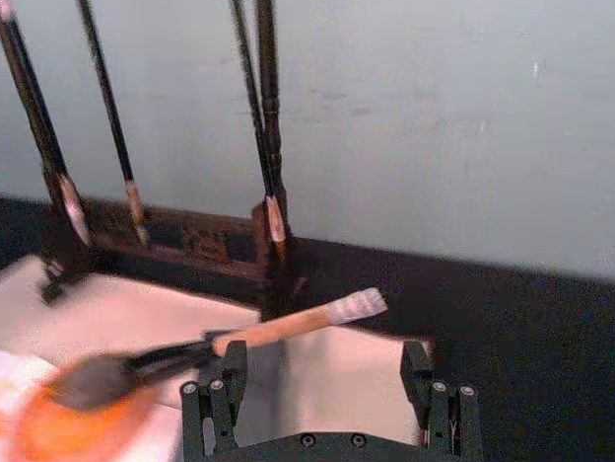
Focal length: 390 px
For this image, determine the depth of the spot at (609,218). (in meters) 0.38m from the camera.
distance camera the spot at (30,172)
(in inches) About 26in from the camera.
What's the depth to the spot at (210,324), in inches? 15in or so.
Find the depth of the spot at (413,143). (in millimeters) The depth is 415mm.
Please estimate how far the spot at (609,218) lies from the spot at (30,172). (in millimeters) roughly 826mm
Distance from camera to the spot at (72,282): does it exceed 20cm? yes
